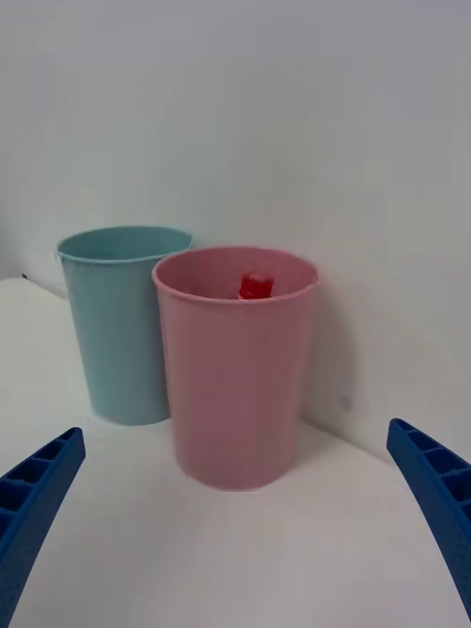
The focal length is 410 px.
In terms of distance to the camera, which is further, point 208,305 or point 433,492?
point 208,305

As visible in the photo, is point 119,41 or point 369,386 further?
point 119,41

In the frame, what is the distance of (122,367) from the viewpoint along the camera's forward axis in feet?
1.57

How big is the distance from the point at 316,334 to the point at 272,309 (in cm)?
16.0

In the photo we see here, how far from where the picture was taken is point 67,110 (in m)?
0.65

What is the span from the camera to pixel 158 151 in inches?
21.56

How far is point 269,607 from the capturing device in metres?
0.32

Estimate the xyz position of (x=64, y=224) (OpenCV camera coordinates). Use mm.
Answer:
(-328, -172, 776)

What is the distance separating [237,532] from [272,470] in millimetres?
74

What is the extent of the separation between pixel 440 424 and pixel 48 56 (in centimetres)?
75.9

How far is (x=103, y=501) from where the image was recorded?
410 millimetres

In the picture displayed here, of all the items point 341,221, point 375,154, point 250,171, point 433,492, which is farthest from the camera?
point 250,171

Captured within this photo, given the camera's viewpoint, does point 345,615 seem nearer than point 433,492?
No

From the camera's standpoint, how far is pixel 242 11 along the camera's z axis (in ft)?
1.34

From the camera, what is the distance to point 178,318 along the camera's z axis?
1.157 feet

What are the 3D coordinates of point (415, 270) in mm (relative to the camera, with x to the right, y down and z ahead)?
(171, -41, 384)

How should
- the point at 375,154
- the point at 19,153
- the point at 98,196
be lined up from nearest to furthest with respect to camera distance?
the point at 375,154 → the point at 98,196 → the point at 19,153

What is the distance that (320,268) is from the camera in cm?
44.7

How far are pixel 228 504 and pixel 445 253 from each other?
320 mm

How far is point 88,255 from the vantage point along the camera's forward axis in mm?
522

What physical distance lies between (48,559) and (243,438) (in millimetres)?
205

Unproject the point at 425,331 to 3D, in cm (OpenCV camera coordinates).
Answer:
(18.6, 1.7, 39.6)

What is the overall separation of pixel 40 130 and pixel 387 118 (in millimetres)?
628
